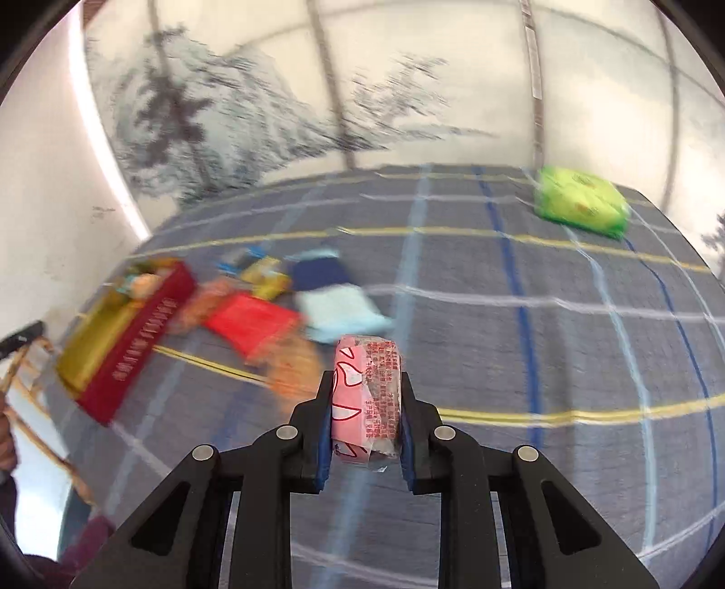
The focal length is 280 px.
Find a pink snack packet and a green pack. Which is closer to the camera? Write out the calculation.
Pink snack packet: at (366, 381), depth ≈ 9.8 cm
Green pack: at (585, 201), depth ≈ 24.9 cm
Comparison: 9.8 < 24.9
Closer: pink snack packet
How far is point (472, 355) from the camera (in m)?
0.186
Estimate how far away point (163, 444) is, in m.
0.170
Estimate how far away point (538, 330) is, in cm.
18.7
